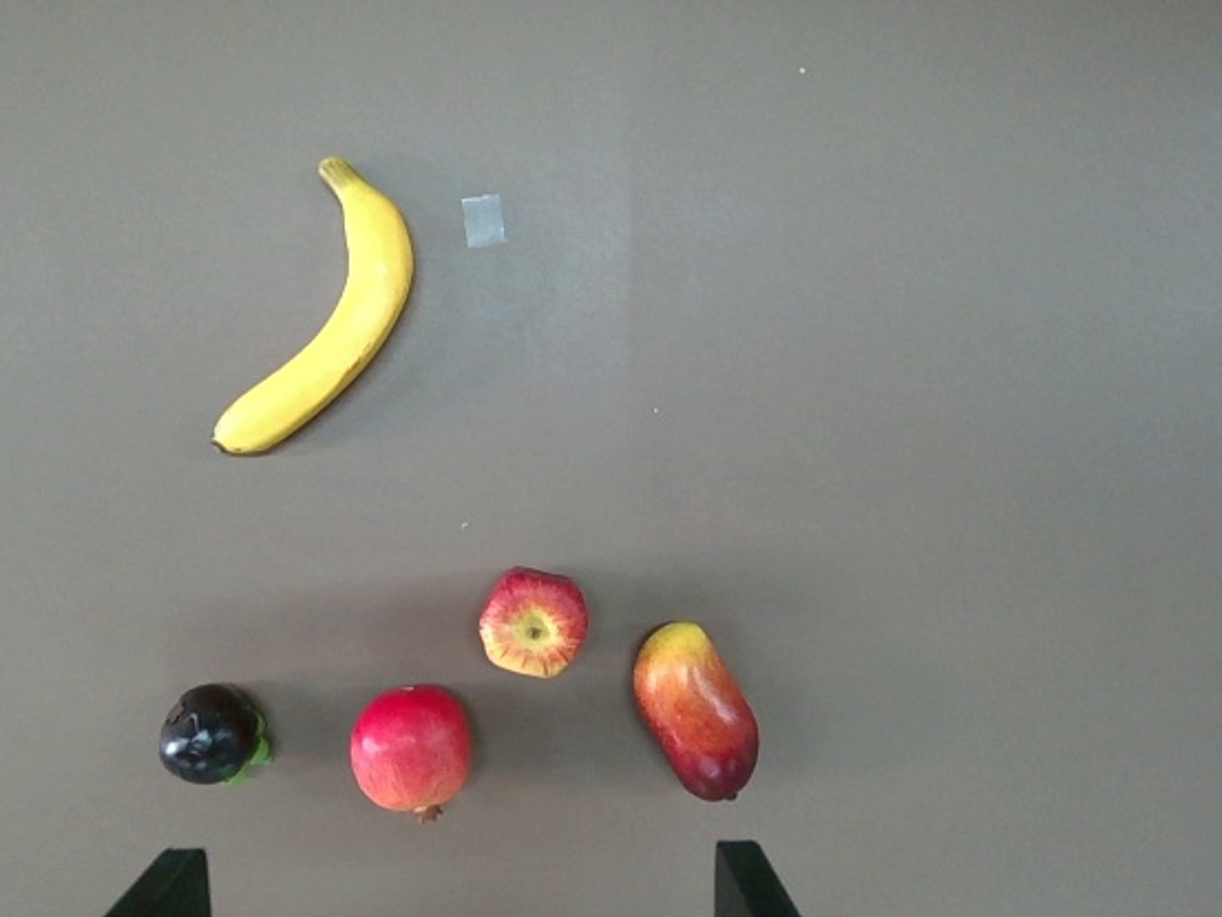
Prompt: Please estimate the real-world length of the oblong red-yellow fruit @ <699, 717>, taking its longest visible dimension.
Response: 11.1 centimetres

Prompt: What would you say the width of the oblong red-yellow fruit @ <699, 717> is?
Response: 6.0 centimetres

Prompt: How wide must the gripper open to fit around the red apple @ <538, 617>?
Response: 6.4 centimetres

